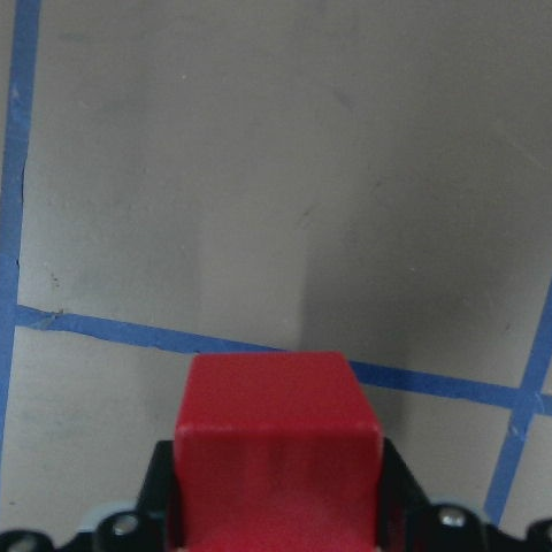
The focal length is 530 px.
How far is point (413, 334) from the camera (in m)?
0.23
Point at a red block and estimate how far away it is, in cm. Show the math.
Location: (280, 439)
Edges: (175, 452), (382, 452)
Apparent span = 382 - 175 = 207 px
Actual span: about 5.1 cm
Distance from the camera = focal length * actual span / apparent span = 530 * 5.1 / 207 = 13.1 cm
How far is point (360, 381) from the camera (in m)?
0.24
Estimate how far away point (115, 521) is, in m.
0.11
